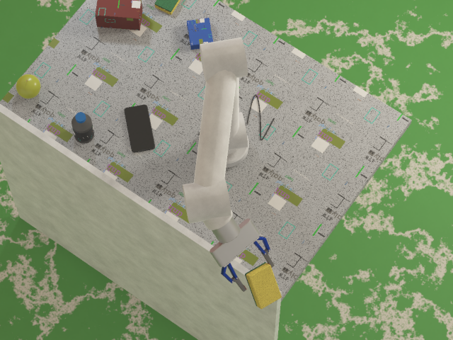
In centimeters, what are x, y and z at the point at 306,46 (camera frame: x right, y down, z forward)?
(29.4, -45.2, 566.4)

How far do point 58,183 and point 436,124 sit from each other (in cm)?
151.1

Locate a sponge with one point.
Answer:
(262, 285)

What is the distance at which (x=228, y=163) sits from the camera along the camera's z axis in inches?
178.59

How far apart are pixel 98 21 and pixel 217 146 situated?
0.857 metres

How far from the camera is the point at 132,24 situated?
15.462 feet

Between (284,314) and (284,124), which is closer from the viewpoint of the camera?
(284,124)

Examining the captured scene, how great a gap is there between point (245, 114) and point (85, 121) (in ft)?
1.589

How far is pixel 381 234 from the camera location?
5373 mm

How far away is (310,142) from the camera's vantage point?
4.594 metres

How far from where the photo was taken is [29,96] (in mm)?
4616

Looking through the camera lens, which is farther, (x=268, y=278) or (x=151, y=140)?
(x=151, y=140)

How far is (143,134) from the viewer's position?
4.598 m

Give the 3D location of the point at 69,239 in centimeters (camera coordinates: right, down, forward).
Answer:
(-53.1, 23.5, 522.4)

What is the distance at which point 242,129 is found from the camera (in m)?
4.449

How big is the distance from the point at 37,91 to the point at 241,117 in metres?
0.632

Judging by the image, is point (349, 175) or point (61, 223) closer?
point (349, 175)

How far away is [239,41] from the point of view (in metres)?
4.080
